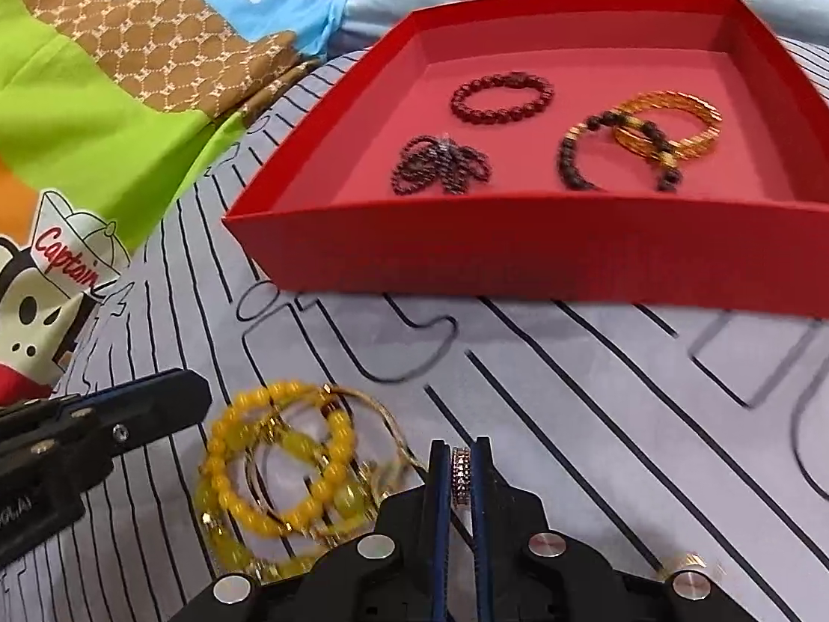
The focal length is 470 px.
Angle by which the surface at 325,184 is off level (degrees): 86°
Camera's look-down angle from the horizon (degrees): 48°
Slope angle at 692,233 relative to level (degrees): 89°
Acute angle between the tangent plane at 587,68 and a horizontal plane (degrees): 0°
